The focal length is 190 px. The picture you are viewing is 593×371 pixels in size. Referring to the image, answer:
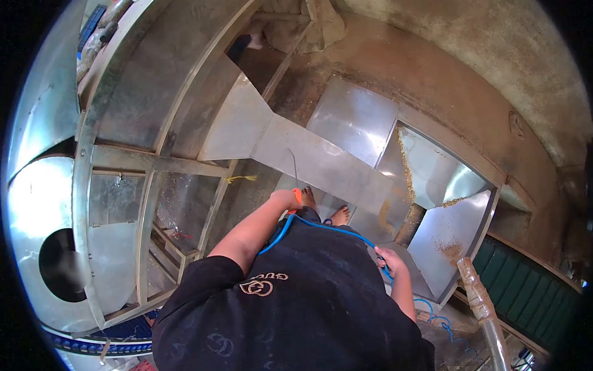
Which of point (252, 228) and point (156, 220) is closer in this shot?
point (252, 228)

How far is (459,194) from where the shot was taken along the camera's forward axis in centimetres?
121.1

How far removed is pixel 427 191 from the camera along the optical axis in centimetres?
136.1

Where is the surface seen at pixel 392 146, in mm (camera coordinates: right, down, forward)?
(745, -302, 1356)

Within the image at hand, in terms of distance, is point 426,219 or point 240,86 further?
point 426,219

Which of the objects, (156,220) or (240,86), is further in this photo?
(156,220)

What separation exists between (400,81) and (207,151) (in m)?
1.42

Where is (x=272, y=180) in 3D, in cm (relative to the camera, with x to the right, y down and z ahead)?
(-17.3, -3.5, 141.0)

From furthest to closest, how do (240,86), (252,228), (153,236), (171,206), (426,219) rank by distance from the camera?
(171,206) → (426,219) → (153,236) → (240,86) → (252,228)

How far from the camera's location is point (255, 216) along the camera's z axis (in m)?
0.46

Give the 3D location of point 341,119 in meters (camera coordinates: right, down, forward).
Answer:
(0.314, -0.468, 1.298)

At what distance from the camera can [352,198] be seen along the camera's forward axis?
1074 millimetres

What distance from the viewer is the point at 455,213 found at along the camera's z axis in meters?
1.25

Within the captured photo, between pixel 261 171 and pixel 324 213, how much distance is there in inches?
22.12

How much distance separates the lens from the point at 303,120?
135.6cm

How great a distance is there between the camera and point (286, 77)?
1.41 metres

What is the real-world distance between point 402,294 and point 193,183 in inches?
66.54

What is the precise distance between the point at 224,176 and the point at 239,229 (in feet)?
2.45

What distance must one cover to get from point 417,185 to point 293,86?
1306mm

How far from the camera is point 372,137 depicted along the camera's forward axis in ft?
4.09

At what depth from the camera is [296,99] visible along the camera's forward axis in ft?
4.57

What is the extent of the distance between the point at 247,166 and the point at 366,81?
44.95 inches

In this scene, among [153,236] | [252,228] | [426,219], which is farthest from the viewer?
[426,219]
